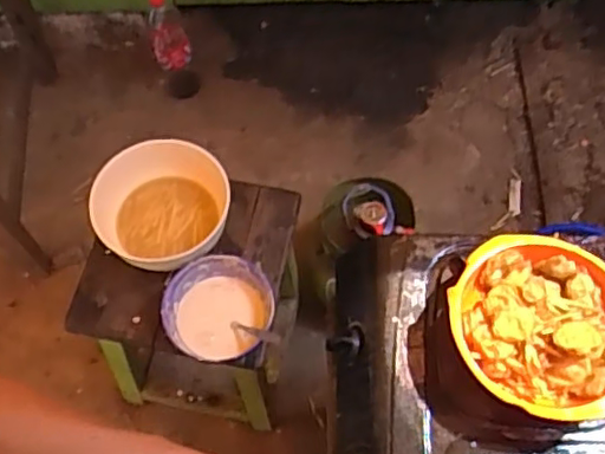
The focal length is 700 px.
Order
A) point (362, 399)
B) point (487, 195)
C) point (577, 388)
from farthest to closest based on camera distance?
point (487, 195), point (362, 399), point (577, 388)

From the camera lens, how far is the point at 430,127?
175.9 centimetres

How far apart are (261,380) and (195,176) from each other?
18.57 inches

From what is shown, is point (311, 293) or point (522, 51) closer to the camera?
point (311, 293)

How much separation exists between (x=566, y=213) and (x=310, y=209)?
59.0 centimetres

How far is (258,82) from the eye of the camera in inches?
70.74

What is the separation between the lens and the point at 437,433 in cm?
79.8

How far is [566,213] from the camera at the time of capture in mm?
1641

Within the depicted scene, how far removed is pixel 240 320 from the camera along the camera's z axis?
97.6 cm

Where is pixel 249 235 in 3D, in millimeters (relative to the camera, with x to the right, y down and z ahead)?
(-80, 13, 1067)

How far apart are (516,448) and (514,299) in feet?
0.542

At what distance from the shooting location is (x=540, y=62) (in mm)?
1804

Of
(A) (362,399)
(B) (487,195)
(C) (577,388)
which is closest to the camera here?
(C) (577,388)

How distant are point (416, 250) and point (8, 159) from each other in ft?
3.696

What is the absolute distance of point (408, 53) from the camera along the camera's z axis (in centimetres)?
178.5

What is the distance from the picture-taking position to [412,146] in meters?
1.723

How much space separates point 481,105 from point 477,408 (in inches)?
44.31

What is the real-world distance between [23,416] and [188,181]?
2.158 feet

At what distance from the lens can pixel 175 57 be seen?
5.270 ft

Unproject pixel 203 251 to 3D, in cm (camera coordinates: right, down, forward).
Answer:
(-13.6, 3.3, 96.8)

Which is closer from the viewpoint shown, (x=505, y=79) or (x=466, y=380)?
(x=466, y=380)

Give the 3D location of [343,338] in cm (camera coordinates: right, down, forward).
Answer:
(5.0, 13.8, 87.2)

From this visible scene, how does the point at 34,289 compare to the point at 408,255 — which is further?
the point at 34,289
